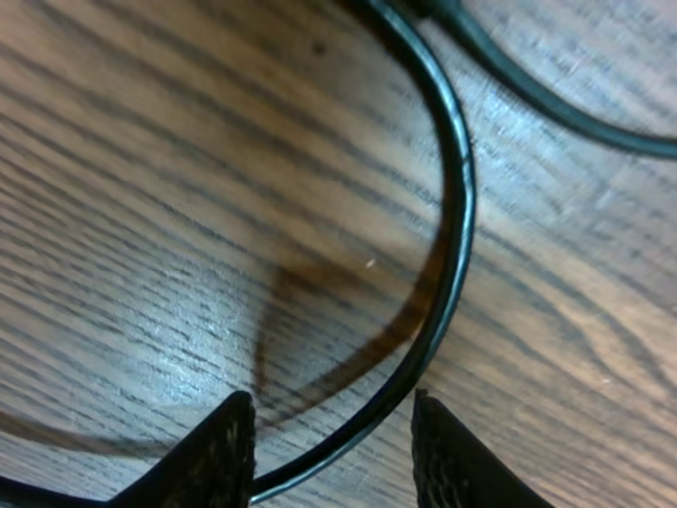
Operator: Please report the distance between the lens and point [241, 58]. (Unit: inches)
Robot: About 3.1in.
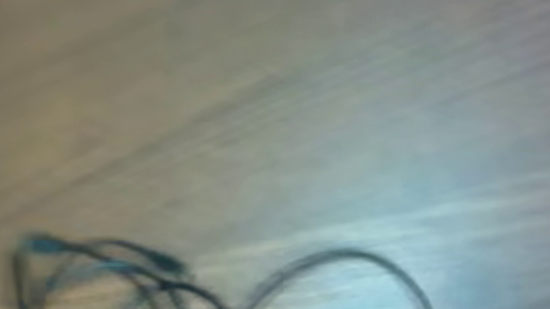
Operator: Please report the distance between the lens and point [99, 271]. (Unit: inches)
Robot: About 18.2in.
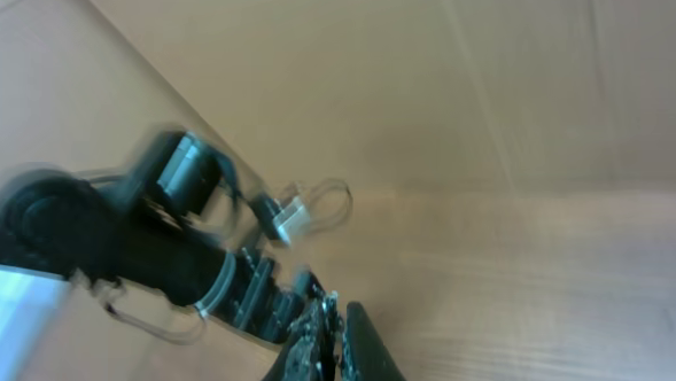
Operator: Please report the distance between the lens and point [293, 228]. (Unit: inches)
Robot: About 14.4in.
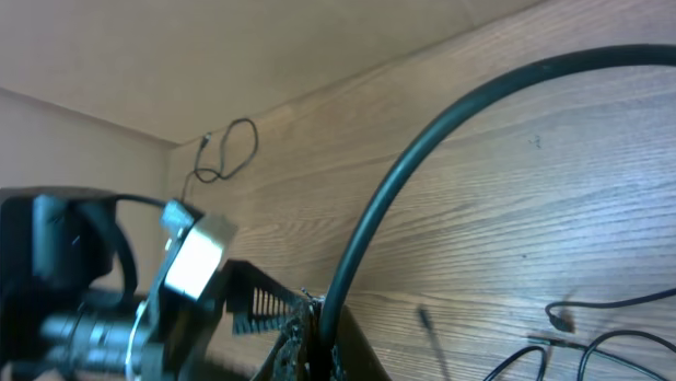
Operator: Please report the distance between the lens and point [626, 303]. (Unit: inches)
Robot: About 14.5in.
